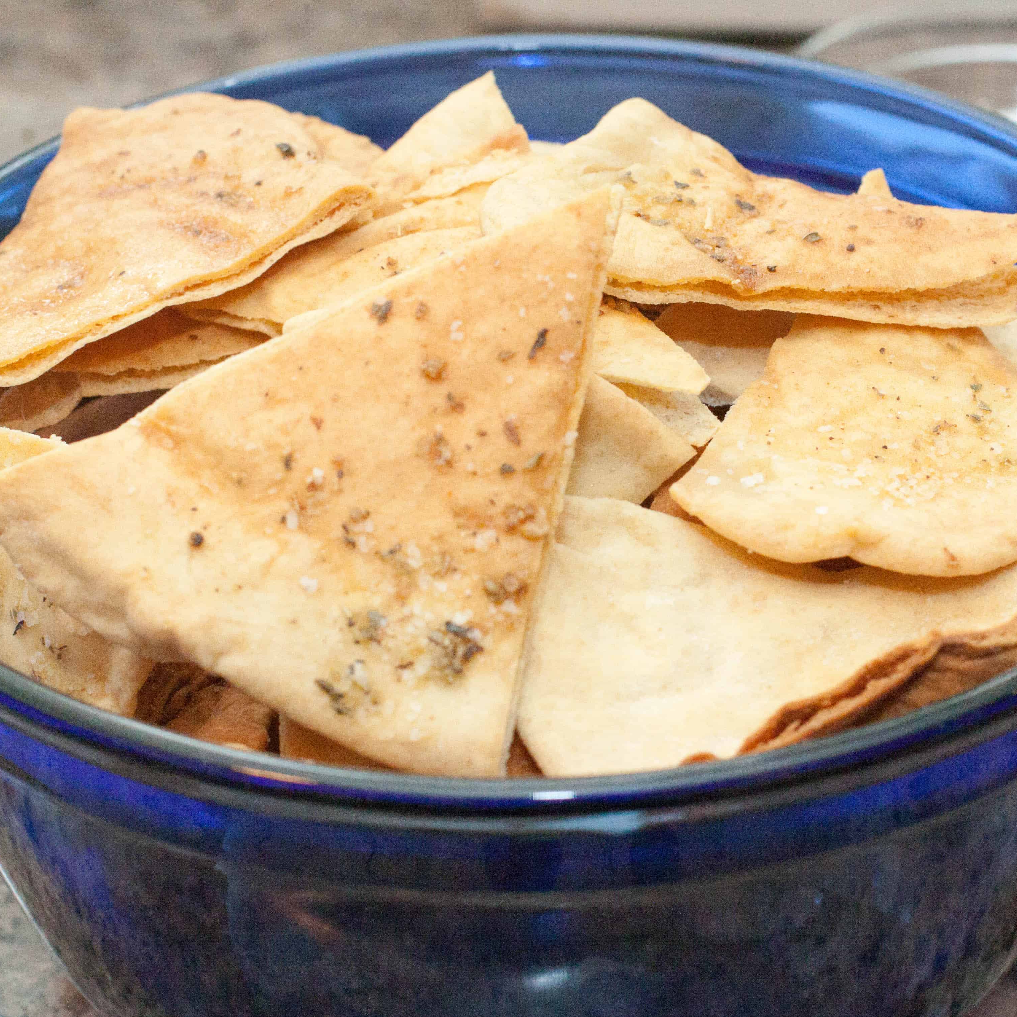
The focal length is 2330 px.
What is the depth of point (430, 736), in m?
0.318
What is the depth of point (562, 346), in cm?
33.8
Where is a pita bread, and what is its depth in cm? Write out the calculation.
Location: (346, 501)
Edge pixels: (116, 639), (585, 357)
Size in pixels = sqrt((585 - 116)**2 + (639 - 357)**2) = 547 px
Real size ~ 7.8 cm
Distance from the camera = focal length * real size / size in pixels = 2330 * 7.8 / 547 = 33.2 cm
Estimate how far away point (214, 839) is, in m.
0.310
